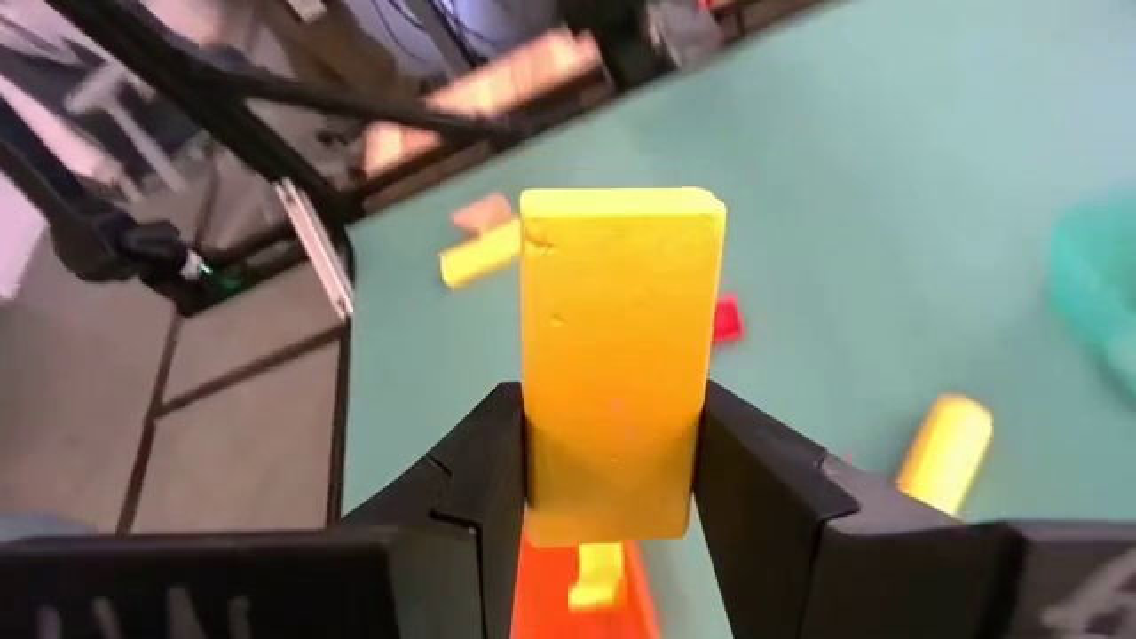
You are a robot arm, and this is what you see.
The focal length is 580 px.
Input: Which way would a fan aimed from the yellow block seen at [622, 247] at the yellow bar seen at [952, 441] push the air, right or left as seen by the camera? Format: JSON
Output: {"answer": "right"}
Input: If the robot exchanged the positions of the red block seen at [728, 313] and the yellow bar, would the yellow bar appear on the right or left of the red block seen at [728, 313]? Format: JSON
Output: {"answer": "left"}
Input: Would it be incorrect to say the yellow block seen at [622, 247] sits farther from the lens than the red block seen at [728, 313]? Format: JSON
Output: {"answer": "yes"}
Input: A helper must lay a rope straight from the camera to one object. Which requires the longest rope, the yellow block seen at [622, 247] or the yellow bar? Format: JSON
Output: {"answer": "the yellow bar"}
